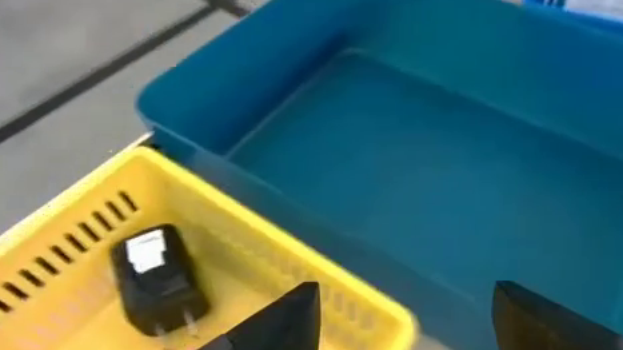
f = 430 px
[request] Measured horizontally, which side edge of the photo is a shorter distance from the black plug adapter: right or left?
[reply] left
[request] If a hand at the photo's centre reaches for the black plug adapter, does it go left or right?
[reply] left
